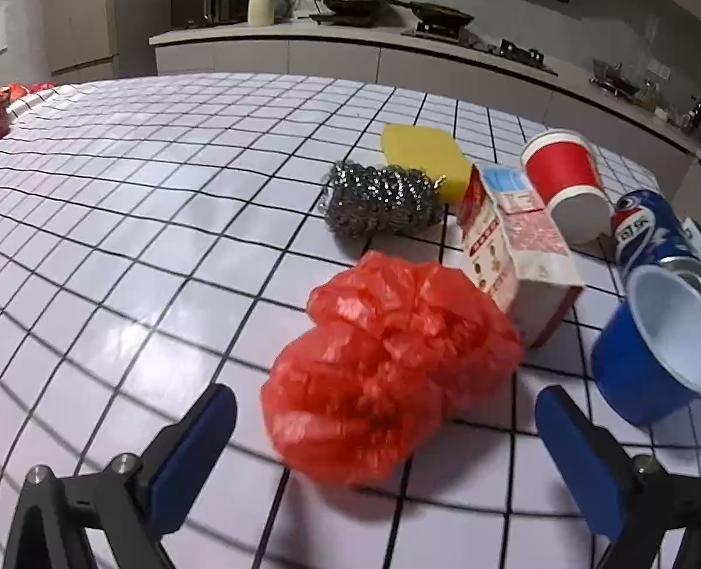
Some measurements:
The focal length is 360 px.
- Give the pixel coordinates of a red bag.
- [388, 372]
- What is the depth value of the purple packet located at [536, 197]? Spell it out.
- not visible
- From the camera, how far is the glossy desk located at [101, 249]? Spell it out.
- twenty centimetres
